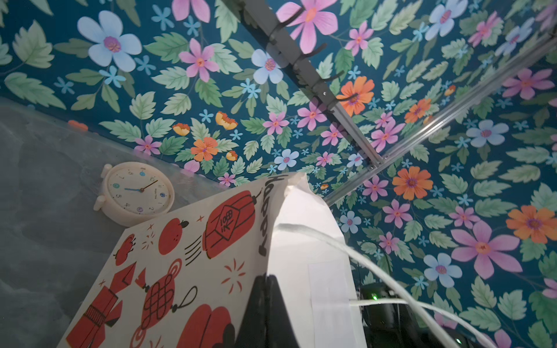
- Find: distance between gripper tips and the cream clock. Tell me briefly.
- Measured from the fingertips, the cream clock is 37 cm away.
